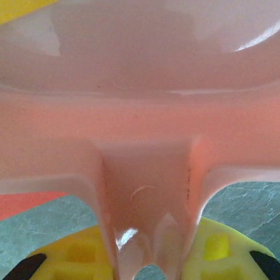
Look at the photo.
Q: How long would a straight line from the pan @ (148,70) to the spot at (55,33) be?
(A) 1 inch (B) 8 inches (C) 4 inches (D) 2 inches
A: A
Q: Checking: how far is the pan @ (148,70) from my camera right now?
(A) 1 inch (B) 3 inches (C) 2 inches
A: B
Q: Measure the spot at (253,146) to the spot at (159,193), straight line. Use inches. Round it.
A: 1 inch.
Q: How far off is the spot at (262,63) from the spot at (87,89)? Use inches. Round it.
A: 2 inches.
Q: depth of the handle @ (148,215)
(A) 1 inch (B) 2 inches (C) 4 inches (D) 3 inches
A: D
